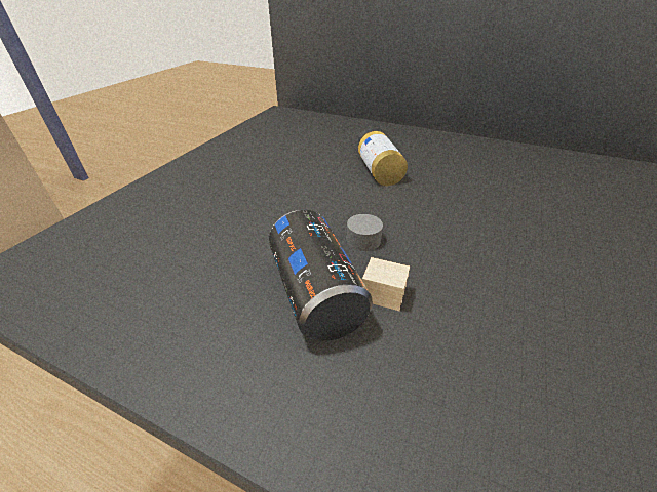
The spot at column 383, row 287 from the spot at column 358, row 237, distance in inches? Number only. 3.4
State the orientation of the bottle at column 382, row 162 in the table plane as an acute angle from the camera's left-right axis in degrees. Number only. 79
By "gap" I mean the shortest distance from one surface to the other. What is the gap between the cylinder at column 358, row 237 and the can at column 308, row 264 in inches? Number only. 1.1
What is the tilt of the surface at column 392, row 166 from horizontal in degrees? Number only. 90
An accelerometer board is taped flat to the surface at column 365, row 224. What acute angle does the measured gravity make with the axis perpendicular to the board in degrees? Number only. 0
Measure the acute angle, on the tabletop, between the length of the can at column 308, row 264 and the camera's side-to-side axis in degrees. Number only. 70
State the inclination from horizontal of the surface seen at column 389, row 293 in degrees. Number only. 90
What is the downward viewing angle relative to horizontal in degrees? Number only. 39
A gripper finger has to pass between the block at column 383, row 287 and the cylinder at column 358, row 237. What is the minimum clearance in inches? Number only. 1.8
